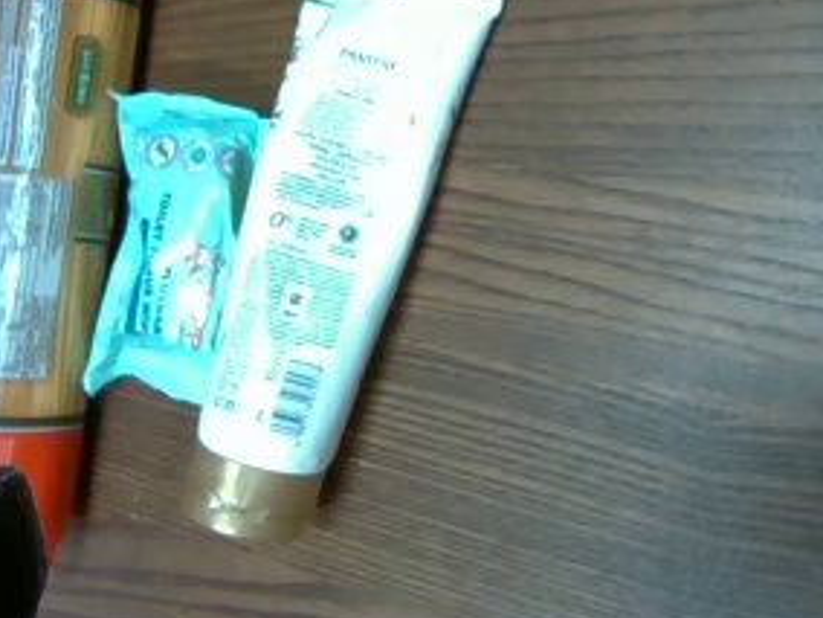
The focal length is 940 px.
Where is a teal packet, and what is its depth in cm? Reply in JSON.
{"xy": [189, 134], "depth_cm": 37.3}
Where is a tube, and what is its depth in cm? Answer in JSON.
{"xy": [395, 24], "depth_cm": 34.9}
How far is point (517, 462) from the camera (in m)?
0.333
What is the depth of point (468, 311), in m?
0.348
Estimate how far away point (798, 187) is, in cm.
31.0
